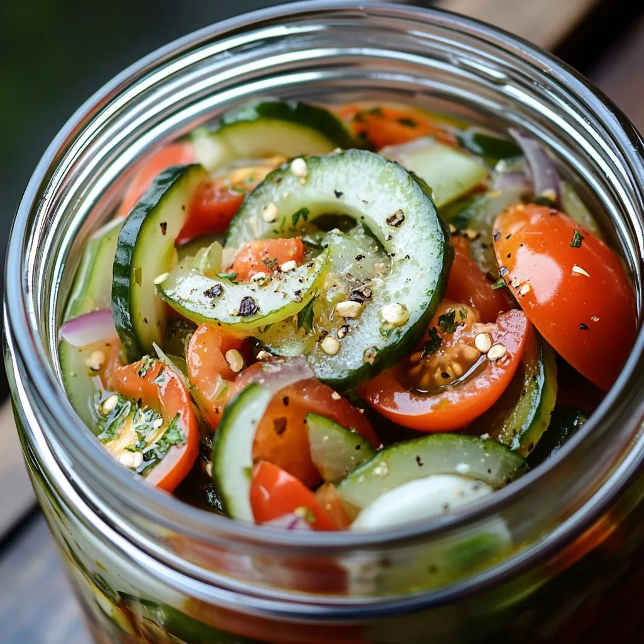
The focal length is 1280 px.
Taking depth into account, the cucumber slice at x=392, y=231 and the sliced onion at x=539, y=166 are 42 mm apart.
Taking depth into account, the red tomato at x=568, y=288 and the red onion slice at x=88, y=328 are 79 mm apart.
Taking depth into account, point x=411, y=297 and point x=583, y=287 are 29 mm apart.
